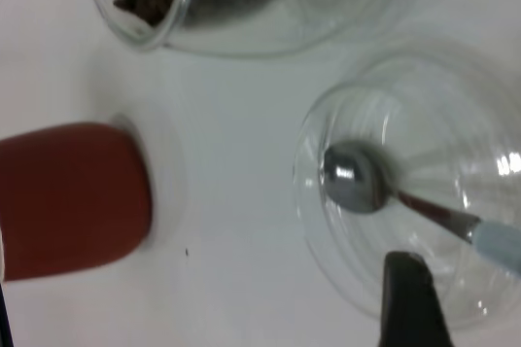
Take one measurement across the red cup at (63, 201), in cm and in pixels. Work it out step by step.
Real span ≈ 8.7 cm
Opposite edges: (50, 128), (76, 269)
Apparent span = √((76 - 50)² + (269 - 128)²) = 143 px
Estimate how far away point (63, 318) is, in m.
0.594
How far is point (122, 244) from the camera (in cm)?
35.1
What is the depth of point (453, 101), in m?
0.176
